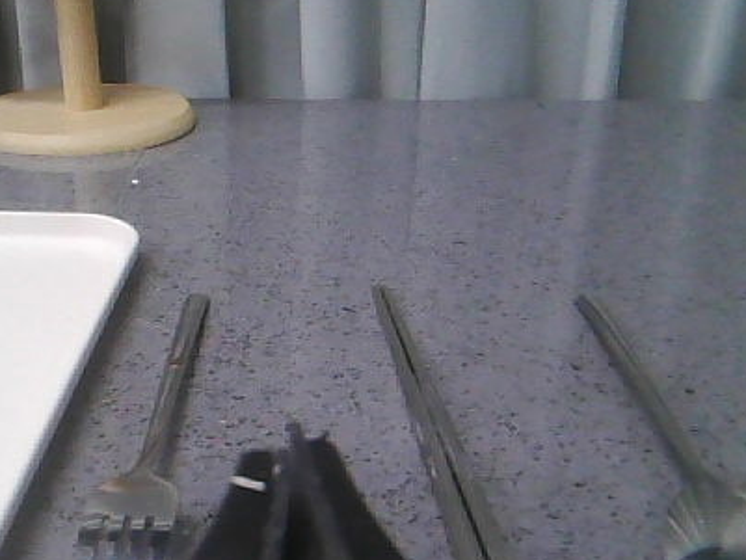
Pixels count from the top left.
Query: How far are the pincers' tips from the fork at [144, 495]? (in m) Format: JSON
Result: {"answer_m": 0.132}
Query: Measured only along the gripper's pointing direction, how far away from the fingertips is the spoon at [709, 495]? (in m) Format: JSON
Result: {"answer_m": 0.122}
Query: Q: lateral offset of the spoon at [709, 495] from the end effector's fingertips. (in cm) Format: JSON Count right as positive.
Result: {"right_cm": 11.8}
